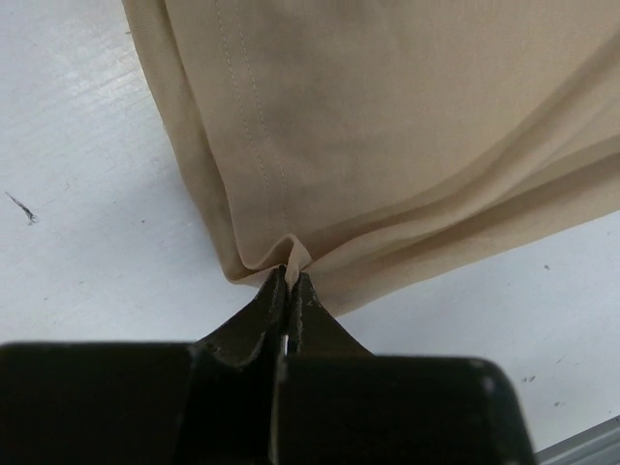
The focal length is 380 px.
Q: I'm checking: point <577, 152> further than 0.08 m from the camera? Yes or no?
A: yes
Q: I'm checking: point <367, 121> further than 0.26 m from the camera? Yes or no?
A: no
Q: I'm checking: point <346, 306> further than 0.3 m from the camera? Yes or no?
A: no
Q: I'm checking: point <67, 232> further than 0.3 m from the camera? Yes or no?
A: no
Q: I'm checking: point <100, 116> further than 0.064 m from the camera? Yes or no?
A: yes
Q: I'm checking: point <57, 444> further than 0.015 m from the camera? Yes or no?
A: yes
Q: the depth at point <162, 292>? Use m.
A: 0.168 m
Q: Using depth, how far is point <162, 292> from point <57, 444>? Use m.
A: 0.146 m
